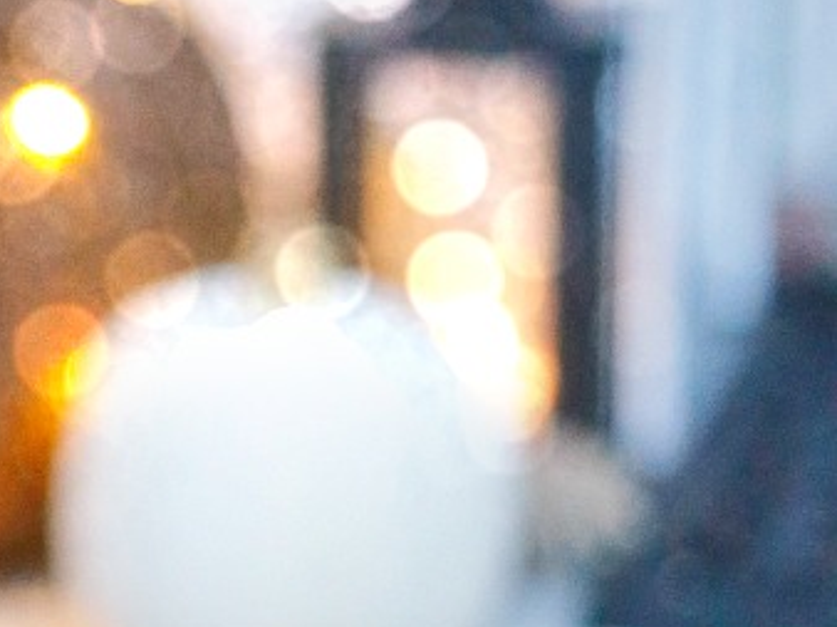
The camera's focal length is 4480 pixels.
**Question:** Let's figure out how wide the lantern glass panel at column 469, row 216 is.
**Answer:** Maybe 0.1 metres.

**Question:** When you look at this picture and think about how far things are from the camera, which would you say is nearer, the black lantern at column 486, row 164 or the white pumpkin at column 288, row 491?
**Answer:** the white pumpkin

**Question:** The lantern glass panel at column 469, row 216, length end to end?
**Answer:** I'd put the lantern glass panel at column 469, row 216 at 0.2 metres.

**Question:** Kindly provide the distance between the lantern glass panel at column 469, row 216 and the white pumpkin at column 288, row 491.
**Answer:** About 0.4 metres.

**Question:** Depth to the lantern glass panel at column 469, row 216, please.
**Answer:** About 2.1 metres.

